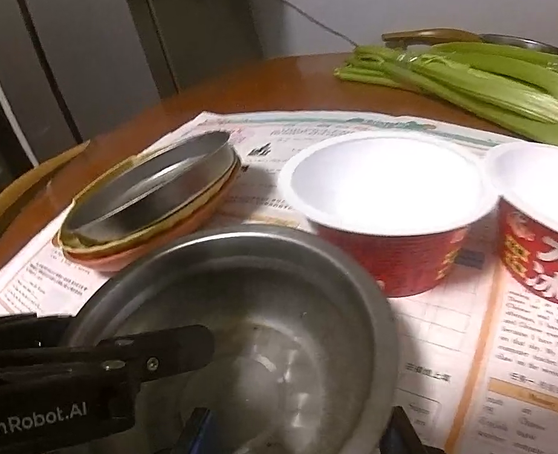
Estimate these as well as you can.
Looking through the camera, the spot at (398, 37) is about 121.3 cm away.
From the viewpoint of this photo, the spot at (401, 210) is 21.4 cm away.
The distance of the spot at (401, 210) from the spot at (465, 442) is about 13.7 cm.
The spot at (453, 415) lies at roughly 12.1 cm from the camera.
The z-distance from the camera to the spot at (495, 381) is 12.7 cm.
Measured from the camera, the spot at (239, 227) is 17.5 cm away.
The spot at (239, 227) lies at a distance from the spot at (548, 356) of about 15.6 cm.
